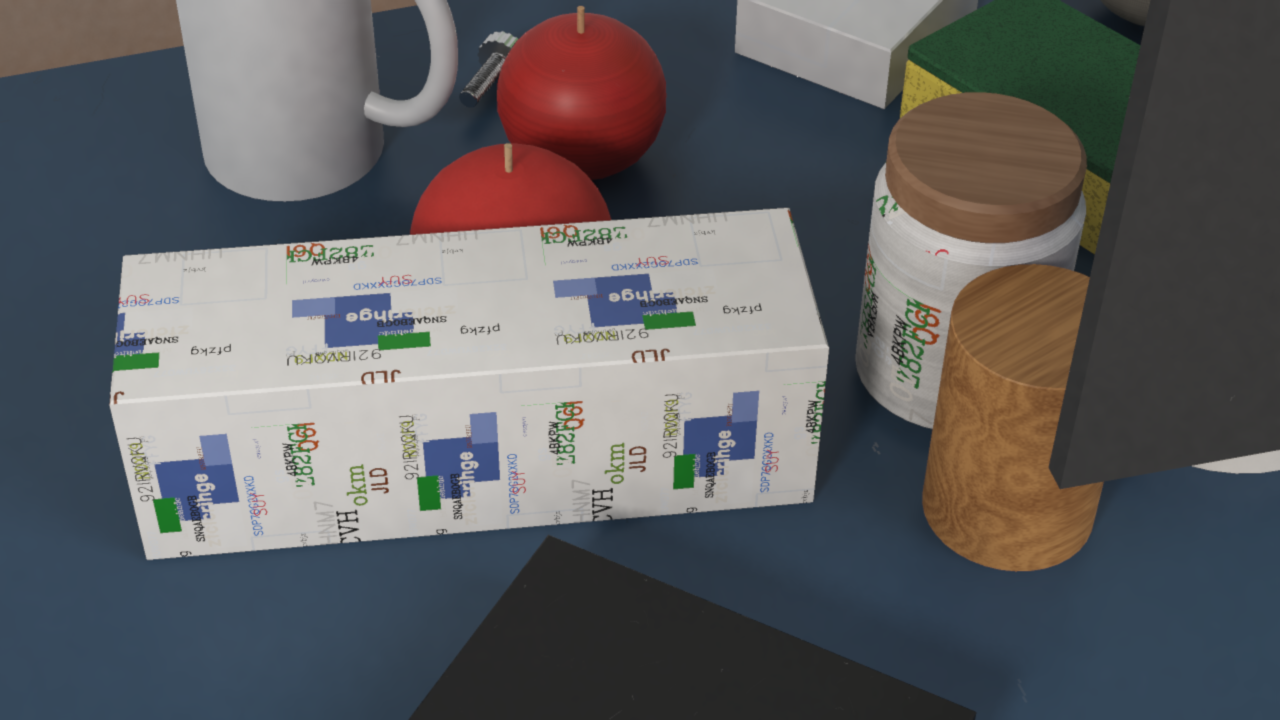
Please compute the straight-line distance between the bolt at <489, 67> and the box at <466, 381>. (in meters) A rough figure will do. 0.24 metres
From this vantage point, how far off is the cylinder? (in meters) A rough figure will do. 0.58 metres
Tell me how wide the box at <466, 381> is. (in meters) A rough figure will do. 0.09 metres
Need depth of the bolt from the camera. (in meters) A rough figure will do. 0.80 metres
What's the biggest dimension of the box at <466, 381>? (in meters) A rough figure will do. 0.21 metres
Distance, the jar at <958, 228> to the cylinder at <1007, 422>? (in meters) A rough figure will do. 0.06 metres
